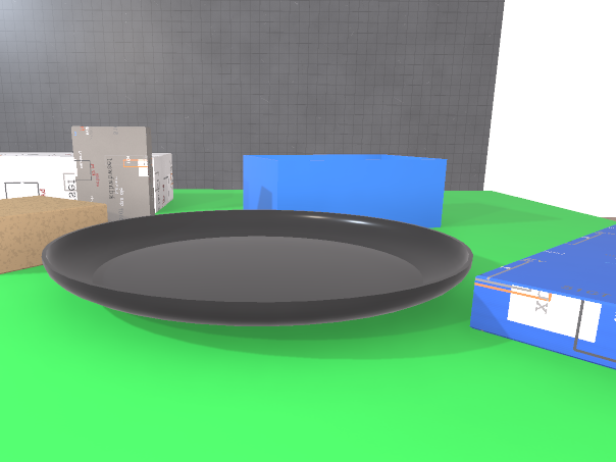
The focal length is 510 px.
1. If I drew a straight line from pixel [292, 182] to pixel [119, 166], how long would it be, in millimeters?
125 millimeters
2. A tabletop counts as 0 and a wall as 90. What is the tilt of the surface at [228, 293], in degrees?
0°
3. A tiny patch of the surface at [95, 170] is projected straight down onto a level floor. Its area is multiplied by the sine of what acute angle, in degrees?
0°
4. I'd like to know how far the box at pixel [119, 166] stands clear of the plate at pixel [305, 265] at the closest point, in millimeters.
15 millimeters
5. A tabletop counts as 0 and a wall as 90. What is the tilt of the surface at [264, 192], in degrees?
90°
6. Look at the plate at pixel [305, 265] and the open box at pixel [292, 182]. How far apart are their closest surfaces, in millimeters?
9 millimeters
